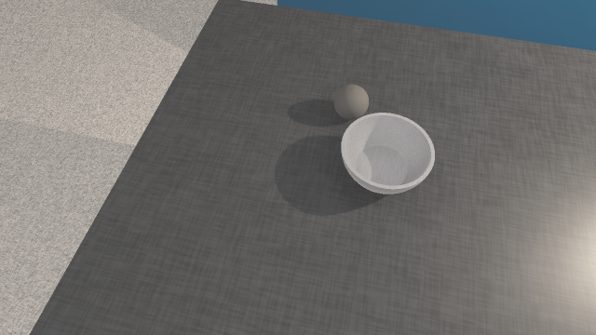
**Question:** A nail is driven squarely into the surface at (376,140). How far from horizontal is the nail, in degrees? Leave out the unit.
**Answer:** 35

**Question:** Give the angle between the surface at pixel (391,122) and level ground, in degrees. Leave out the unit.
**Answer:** 77

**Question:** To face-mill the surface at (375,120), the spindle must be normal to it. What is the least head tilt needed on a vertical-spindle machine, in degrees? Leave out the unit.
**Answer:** 77

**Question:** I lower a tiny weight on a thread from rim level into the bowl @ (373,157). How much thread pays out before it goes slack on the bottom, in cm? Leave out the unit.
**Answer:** 3.5

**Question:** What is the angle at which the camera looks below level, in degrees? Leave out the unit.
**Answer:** 58

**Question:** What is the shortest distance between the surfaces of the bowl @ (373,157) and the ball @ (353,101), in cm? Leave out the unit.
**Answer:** 2.0

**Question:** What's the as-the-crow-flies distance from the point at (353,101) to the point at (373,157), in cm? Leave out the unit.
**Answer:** 6.5

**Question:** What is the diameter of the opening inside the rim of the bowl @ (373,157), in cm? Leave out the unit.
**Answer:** 8.5

